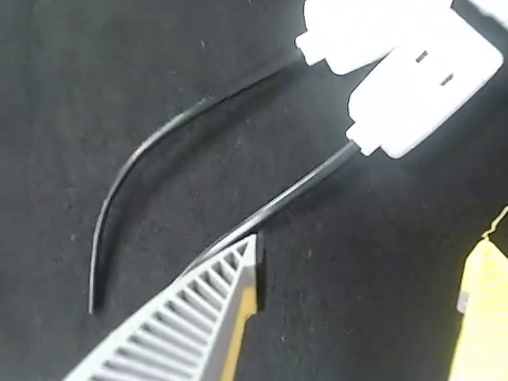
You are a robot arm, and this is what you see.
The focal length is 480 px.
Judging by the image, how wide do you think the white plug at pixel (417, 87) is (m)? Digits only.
0.031

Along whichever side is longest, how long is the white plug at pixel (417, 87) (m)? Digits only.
0.057

